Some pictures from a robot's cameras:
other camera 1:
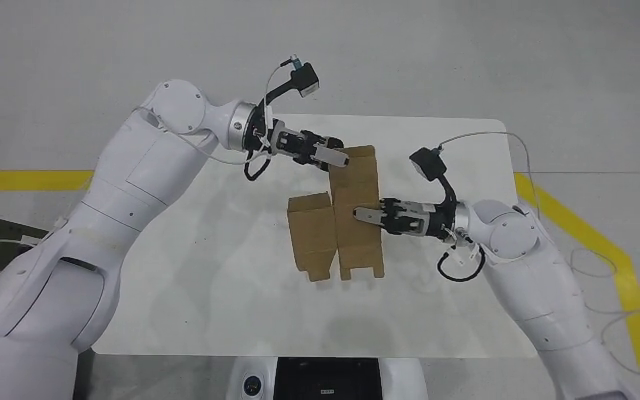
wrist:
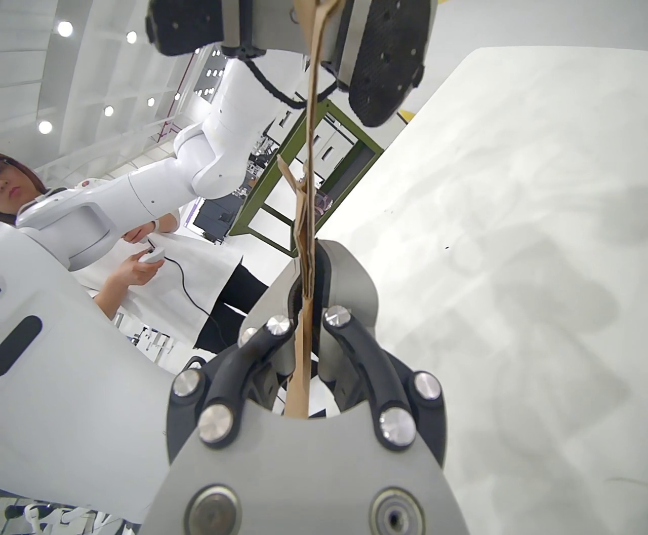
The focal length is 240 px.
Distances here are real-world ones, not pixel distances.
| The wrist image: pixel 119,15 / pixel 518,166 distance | 582 cm |
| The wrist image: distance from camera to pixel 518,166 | 29 cm |
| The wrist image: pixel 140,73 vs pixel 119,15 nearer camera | pixel 119,15 |
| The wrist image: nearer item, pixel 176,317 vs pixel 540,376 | pixel 540,376 |
